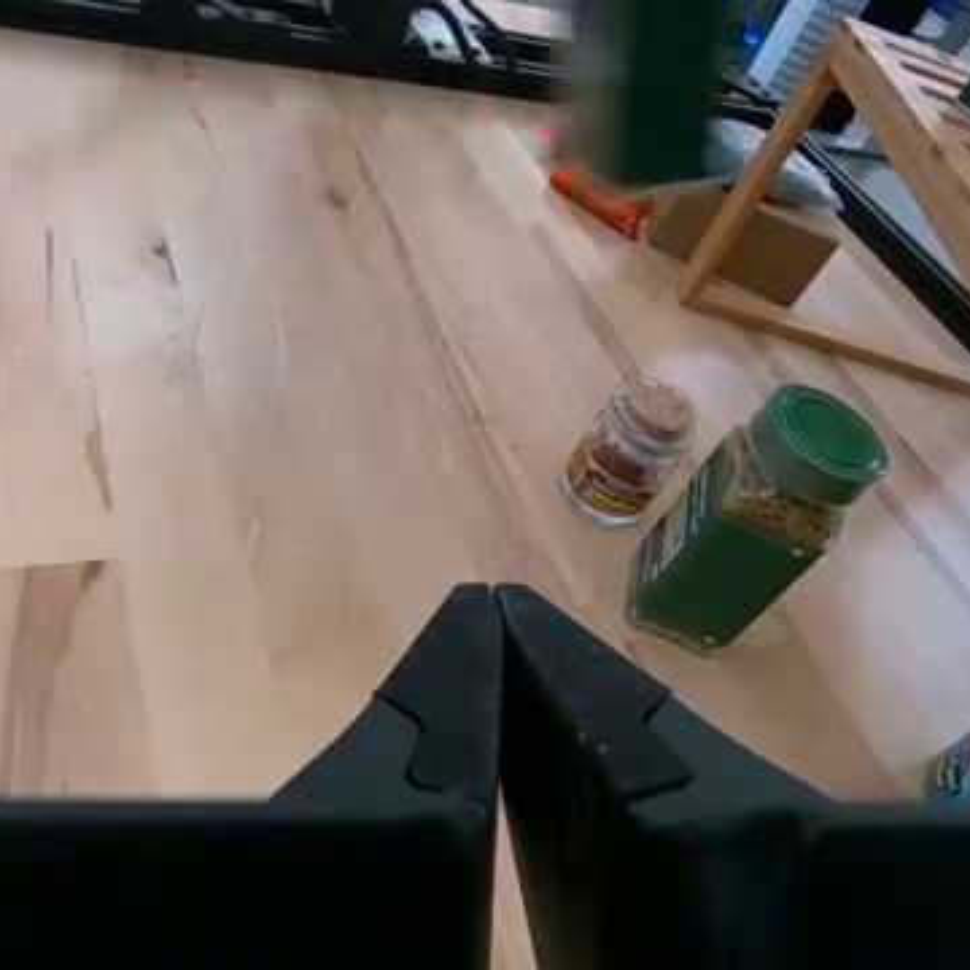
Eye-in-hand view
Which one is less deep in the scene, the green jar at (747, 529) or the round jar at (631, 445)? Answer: green jar
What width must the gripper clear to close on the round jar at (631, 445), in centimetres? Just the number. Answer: 3.9
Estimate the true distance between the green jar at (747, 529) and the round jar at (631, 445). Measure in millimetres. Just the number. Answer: 70
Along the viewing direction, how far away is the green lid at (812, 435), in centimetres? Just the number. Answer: 28.8
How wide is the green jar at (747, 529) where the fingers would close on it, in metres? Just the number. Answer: 0.049
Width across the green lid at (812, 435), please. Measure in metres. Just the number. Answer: 0.042
